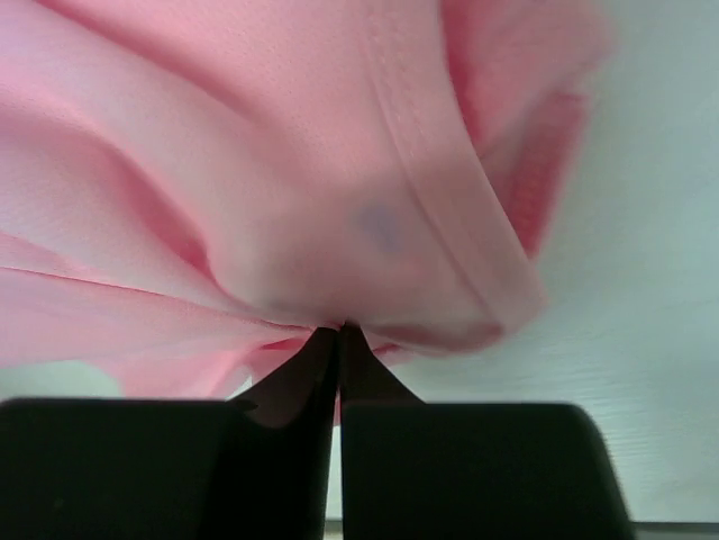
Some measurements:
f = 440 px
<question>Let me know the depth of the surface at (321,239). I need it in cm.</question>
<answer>approximately 14.7 centimeters</answer>
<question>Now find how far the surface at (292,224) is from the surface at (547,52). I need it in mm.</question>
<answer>approximately 86 millimeters</answer>
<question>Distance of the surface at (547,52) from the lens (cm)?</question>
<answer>approximately 10.6 centimeters</answer>
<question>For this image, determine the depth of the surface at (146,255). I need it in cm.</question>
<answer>approximately 15.9 centimeters</answer>
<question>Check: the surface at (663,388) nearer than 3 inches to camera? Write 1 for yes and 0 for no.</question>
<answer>0</answer>
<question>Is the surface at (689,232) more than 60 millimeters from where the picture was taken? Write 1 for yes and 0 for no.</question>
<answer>1</answer>
